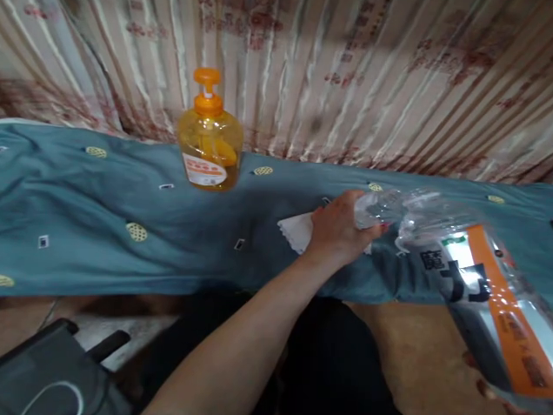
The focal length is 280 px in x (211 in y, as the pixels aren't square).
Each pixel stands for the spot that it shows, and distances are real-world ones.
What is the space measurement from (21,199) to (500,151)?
1.426 meters

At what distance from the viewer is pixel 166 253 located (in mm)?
436

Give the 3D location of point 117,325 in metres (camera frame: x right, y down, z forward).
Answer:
(-0.387, 0.377, 0.784)

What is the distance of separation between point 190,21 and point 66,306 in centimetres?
102.8

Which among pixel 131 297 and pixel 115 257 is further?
pixel 131 297

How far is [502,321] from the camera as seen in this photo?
23.1cm

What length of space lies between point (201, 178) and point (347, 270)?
31.4 centimetres

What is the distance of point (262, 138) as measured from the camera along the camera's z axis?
97.1cm

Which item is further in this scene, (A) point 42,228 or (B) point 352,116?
(B) point 352,116

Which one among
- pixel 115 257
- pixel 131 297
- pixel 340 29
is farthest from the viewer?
pixel 131 297

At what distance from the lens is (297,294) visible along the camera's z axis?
0.291m

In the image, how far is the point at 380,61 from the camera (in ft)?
2.171

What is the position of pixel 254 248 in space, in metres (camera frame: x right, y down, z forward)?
(-0.033, 0.082, 0.459)

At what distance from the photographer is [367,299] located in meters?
0.443

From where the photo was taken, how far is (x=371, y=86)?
0.744 m

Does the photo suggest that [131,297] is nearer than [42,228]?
No

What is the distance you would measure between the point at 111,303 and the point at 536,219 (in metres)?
1.074

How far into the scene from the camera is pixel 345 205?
1.092 feet

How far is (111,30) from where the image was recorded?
0.705 meters

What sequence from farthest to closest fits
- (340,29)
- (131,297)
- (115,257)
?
(131,297) > (340,29) > (115,257)

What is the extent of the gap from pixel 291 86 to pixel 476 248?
0.748 meters

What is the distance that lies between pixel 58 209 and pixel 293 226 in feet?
1.202

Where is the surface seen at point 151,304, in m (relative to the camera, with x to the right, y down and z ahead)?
(-0.330, 0.335, 0.833)
